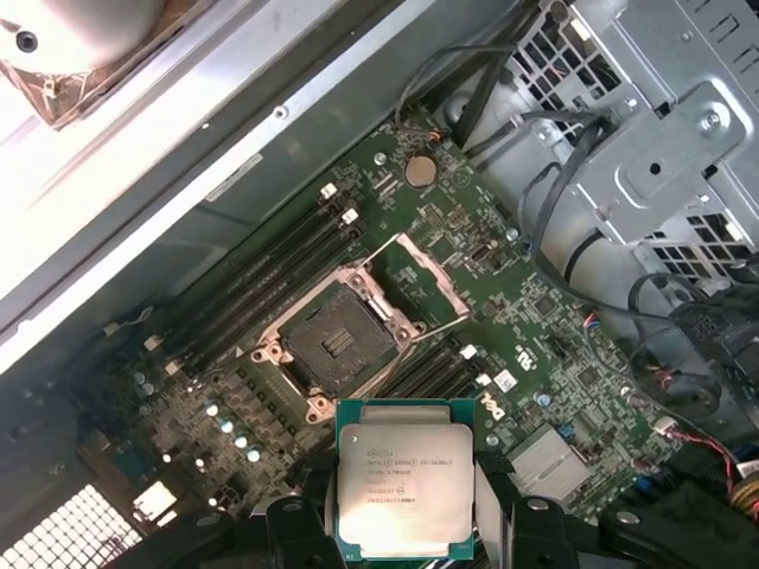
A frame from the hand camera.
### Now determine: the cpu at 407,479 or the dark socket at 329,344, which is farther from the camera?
the dark socket

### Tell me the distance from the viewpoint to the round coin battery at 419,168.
about 30.5 cm

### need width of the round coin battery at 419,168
about 2.1 cm

